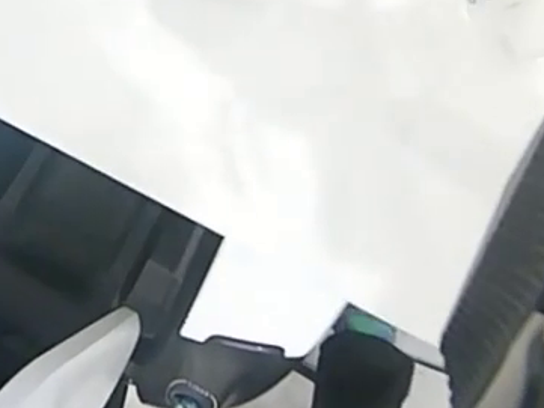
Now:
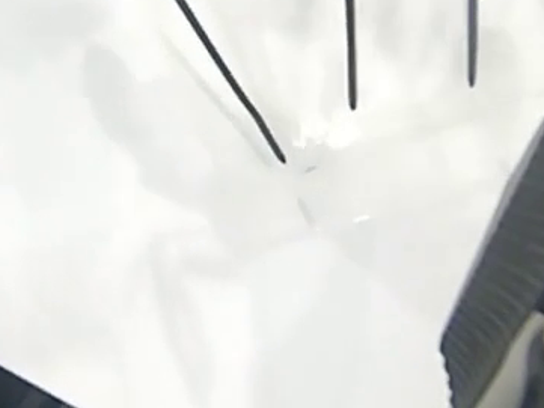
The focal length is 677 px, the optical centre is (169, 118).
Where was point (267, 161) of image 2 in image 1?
out of view
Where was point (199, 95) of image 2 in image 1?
out of view
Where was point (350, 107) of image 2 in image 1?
out of view
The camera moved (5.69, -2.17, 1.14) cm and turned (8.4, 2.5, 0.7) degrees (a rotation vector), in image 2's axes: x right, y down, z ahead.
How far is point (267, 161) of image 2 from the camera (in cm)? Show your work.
Same point in image 1: out of view, so can't triangulate
Depth ≈ 21.4 cm
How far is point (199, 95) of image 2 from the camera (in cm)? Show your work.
Same point in image 1: out of view, so can't triangulate
Depth ≈ 21.5 cm
